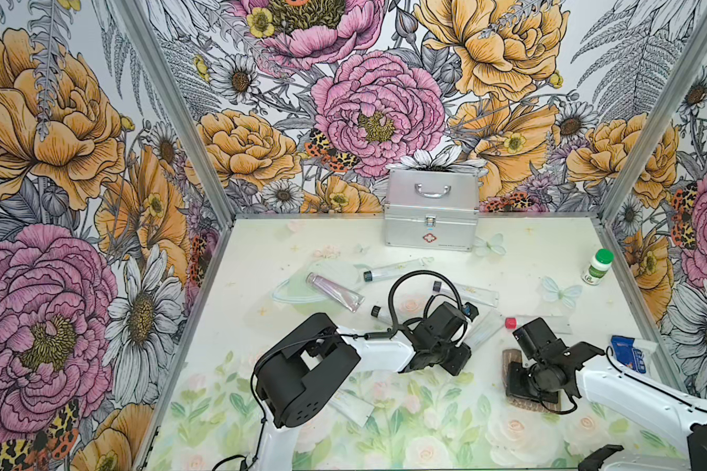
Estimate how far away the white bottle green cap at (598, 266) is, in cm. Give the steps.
Edges: (587, 283), (609, 248)
Physical size: about 10.8 cm
Apparent size = sqrt((609 - 587)^2 + (283 - 248)^2) = 41 px
Focal length: about 400 px
Depth = focal length * physical size / apparent size = 400 * 10.8 / 41 = 105.4 cm
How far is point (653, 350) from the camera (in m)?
0.93
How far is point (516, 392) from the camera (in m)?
0.78
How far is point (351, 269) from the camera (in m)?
1.11
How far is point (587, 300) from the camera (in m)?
1.05
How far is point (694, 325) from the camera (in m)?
0.92
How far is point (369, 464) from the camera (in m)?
0.80
